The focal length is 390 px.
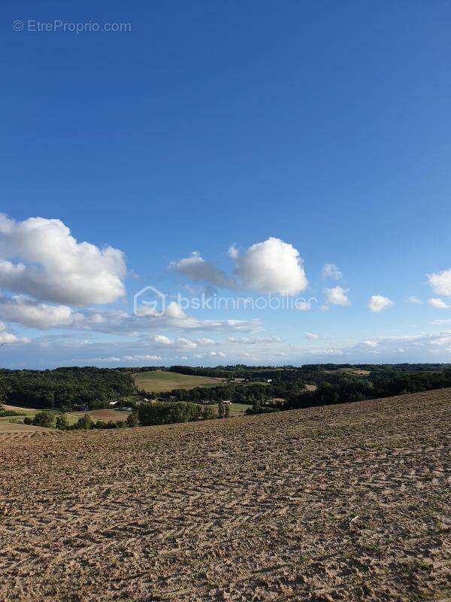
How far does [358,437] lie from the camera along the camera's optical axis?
67.1 feet

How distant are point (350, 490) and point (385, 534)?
126 inches

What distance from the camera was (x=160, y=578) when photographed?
7.39 meters

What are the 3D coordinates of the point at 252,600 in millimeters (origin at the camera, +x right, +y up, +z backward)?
(446, -4994, -6496)

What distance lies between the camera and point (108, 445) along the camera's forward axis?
2561cm

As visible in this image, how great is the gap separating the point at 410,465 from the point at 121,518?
10.0m

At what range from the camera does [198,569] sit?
300 inches

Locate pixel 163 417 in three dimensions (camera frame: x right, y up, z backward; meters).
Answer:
(-9.46, -17.72, -59.31)

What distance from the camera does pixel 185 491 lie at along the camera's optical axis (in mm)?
12688

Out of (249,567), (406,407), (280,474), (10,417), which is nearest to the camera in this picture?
(249,567)

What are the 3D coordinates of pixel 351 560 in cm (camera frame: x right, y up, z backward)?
(242, -499, -746)

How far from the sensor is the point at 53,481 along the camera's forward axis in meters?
15.5

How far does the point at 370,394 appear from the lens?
190ft

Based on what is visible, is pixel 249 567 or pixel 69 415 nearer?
pixel 249 567

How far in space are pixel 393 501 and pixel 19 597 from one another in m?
8.87

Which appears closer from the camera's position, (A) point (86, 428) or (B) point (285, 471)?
(B) point (285, 471)

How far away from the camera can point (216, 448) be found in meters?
20.8

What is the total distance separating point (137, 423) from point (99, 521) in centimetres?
5084

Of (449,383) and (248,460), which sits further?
(449,383)

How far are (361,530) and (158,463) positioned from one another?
10896 millimetres

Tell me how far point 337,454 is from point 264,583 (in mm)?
10581

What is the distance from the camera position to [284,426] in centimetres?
2875

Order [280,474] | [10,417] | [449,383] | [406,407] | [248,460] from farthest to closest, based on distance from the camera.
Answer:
[10,417], [449,383], [406,407], [248,460], [280,474]
